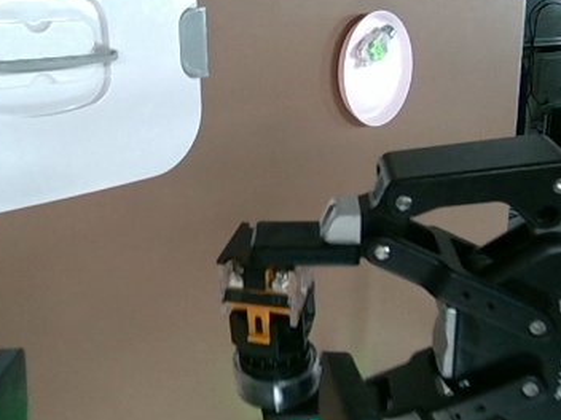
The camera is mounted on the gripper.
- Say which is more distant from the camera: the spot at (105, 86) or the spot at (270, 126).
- the spot at (270, 126)
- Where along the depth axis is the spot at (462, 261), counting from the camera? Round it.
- approx. 9 inches
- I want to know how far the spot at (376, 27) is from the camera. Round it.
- approx. 38 inches
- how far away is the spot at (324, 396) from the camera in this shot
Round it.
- approx. 6 inches
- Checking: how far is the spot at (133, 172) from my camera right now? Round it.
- approx. 21 inches
